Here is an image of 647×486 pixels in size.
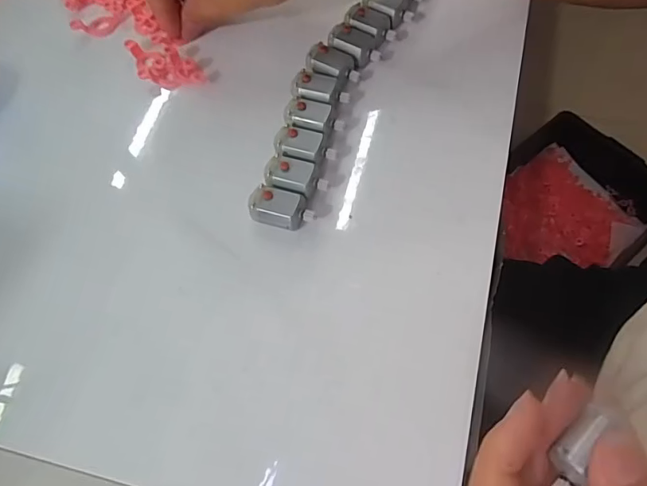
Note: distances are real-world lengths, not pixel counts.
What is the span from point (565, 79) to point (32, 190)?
39.98 inches

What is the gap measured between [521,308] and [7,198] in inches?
20.19

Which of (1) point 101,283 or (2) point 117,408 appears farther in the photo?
(1) point 101,283

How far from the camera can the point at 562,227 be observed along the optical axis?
1.063 meters

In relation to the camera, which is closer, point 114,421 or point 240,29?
point 114,421

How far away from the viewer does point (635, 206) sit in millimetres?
1039

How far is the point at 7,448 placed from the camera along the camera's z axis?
219 mm

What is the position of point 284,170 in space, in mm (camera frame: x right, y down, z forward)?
(-20, -38, 245)

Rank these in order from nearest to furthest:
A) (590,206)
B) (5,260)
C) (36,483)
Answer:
(36,483), (5,260), (590,206)

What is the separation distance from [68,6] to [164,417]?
287 millimetres

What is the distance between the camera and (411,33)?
0.296 metres

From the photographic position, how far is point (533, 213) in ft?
3.561

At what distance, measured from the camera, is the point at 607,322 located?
0.510 metres

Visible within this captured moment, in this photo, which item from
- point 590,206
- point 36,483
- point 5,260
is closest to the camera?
point 36,483

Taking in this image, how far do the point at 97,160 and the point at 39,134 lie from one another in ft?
0.147

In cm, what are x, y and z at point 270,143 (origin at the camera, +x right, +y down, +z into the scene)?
(-2.9, -5.5, 26.2)

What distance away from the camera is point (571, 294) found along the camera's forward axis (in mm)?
524

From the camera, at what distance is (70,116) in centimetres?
30.4

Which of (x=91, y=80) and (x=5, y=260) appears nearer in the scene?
(x=5, y=260)

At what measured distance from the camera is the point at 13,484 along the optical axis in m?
0.211

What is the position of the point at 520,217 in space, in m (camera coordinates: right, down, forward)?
(0.480, -0.063, 1.086)

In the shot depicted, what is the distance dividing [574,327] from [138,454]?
0.494 metres

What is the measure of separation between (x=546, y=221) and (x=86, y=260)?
1057 mm
